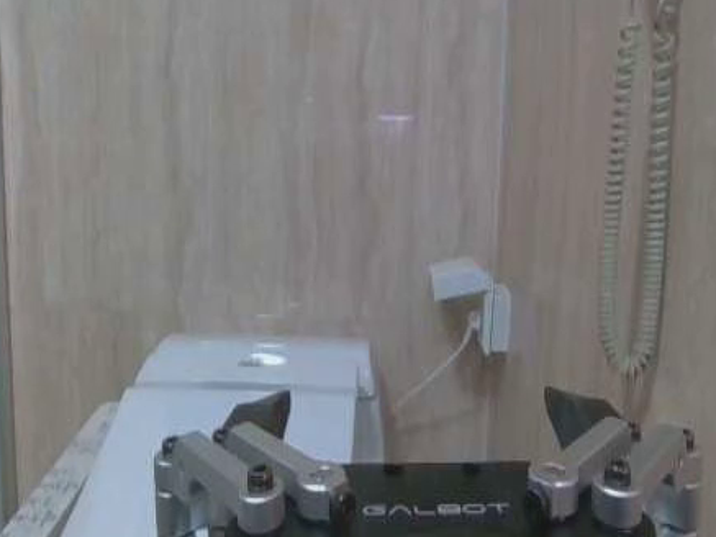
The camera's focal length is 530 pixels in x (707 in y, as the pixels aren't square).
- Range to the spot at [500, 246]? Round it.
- 114cm
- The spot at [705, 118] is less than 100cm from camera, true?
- Yes
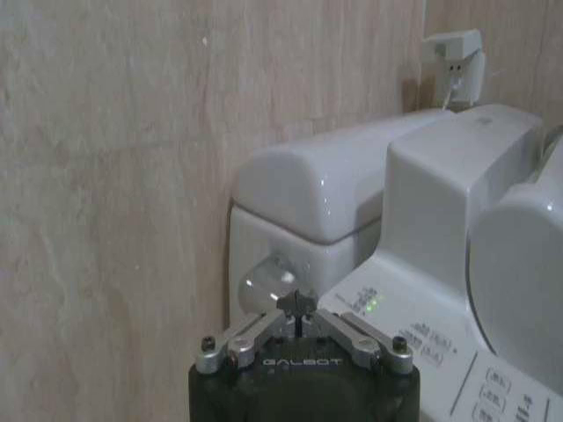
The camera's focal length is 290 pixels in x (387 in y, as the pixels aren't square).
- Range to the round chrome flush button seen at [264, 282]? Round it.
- 27cm
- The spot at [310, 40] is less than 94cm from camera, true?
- Yes
